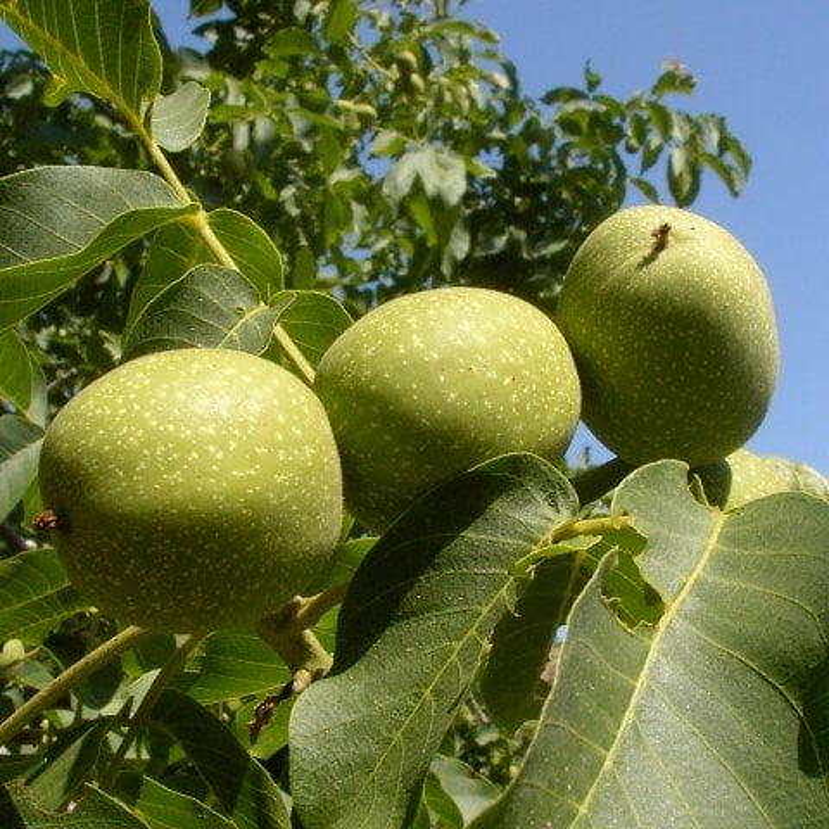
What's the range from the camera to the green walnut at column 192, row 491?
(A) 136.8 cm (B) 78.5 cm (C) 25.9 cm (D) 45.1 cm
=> C
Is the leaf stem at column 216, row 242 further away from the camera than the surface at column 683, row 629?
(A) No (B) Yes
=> B
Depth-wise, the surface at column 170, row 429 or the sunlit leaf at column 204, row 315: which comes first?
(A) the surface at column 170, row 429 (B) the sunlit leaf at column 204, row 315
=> A
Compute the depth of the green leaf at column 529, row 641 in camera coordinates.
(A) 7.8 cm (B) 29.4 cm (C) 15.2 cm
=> B
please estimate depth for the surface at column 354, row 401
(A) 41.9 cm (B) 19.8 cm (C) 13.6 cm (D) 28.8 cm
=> D
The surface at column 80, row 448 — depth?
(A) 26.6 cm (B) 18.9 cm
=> A
